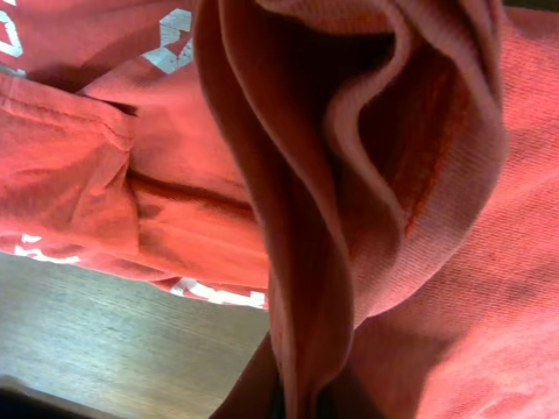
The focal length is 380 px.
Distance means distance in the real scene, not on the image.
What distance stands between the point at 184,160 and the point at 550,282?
0.160 meters

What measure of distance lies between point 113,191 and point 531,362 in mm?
206

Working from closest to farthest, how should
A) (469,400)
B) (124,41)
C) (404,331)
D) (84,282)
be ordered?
(124,41) → (404,331) → (469,400) → (84,282)

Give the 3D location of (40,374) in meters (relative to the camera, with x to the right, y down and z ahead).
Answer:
(-0.190, 0.131, 0.309)

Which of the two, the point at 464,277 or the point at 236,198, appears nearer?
the point at 464,277

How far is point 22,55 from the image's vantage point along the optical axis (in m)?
0.159

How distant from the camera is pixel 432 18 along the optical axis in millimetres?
95

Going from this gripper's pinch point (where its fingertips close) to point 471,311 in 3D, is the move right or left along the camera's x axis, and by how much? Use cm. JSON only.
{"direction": "right", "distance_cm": 7.5}

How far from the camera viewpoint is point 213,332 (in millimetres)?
243

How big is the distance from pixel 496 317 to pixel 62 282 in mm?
252

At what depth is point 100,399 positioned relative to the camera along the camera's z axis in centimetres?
30.8

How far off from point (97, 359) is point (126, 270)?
11.9 cm

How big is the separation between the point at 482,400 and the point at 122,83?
21.9 cm

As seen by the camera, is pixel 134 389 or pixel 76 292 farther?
pixel 134 389

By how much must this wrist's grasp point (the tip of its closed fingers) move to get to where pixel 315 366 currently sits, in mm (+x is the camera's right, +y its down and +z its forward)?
(2, -5, -23)

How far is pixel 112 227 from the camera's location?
6.80 inches

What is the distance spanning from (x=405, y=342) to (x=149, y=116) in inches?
5.73

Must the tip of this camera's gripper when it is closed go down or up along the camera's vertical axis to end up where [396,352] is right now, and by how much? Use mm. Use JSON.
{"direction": "down", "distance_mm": 30}

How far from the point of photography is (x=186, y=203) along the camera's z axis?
0.172 metres

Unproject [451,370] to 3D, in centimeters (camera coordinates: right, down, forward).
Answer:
(8.0, 7.5, 17.2)

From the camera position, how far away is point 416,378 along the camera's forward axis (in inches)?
6.85

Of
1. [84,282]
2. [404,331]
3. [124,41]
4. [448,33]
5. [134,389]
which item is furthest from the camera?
[134,389]

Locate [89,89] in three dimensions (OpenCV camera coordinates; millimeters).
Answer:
(-71, -45, 145)

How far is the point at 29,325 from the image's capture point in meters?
0.281

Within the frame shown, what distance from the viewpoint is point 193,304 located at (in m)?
0.235

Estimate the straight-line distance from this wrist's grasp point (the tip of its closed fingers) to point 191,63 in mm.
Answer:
101

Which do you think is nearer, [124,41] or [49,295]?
[124,41]
